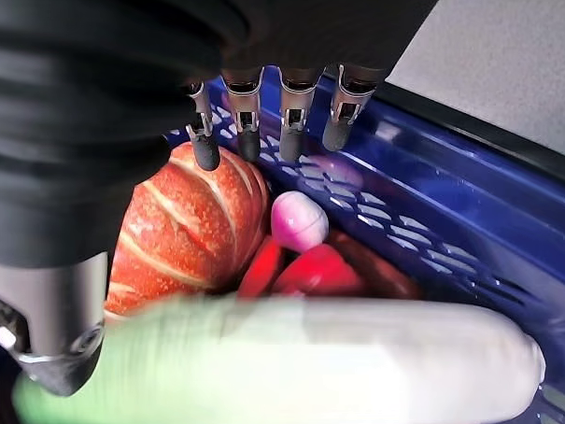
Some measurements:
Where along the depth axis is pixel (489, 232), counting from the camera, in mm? Pixel (489, 232) sits 147mm from the camera.
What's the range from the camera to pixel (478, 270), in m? Measured from the camera, pixel (478, 270) is 0.17m away.
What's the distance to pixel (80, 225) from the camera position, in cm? Looking through the camera, pixel (80, 225) is about 5cm away.
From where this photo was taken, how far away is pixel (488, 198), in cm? Measured from the camera, pixel (488, 198) is 14cm away.
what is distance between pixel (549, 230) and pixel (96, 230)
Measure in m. Measured point to point, pixel (549, 230) and pixel (96, 230) are 0.16m apart.
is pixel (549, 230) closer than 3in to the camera no
